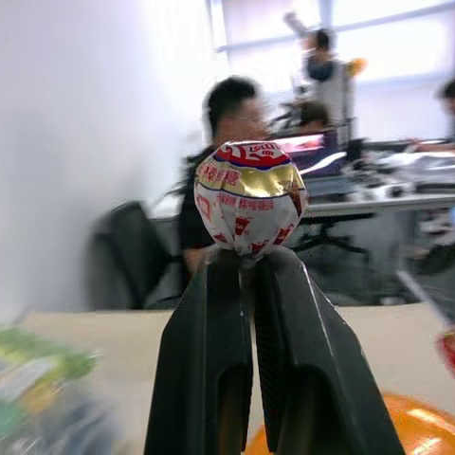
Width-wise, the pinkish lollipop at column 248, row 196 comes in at 25 mm.
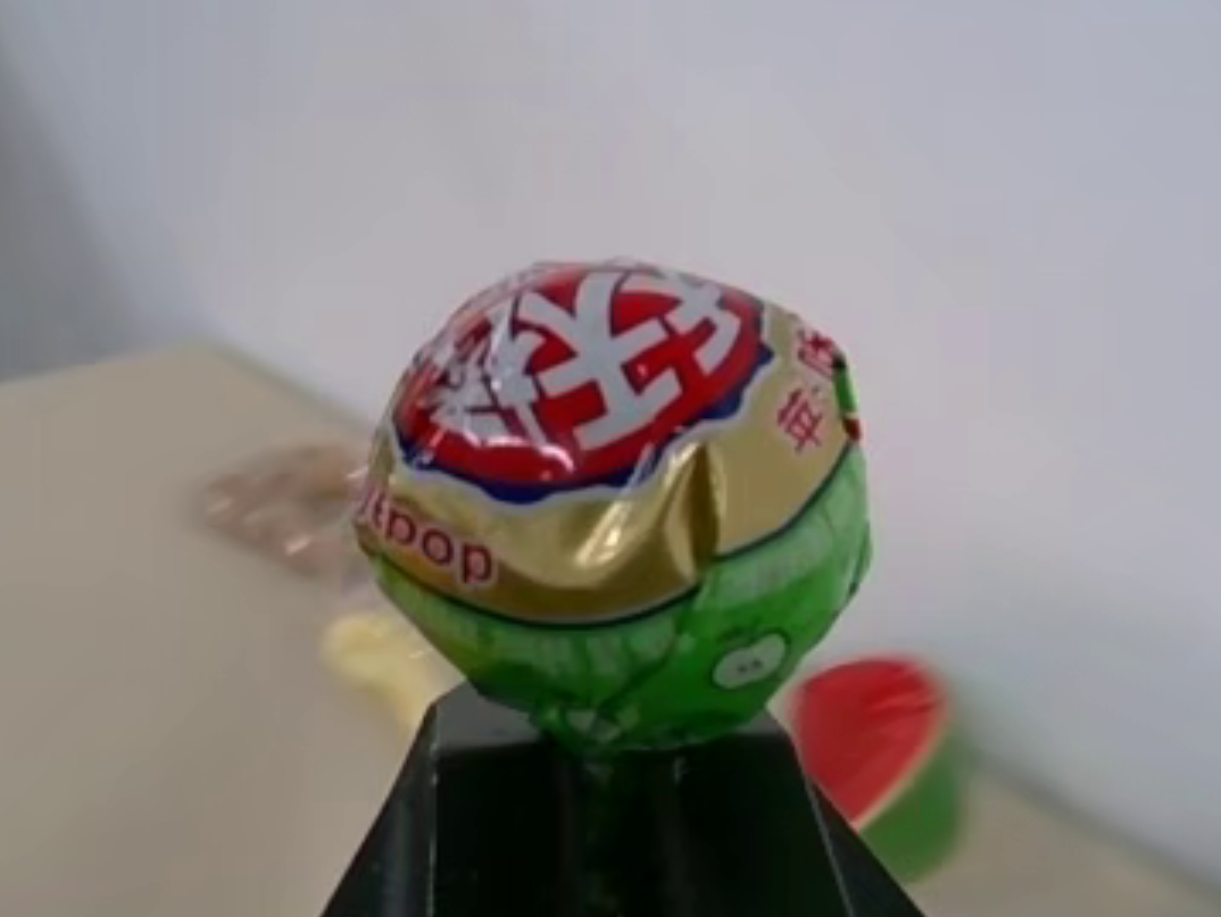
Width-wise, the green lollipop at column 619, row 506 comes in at 27 mm.
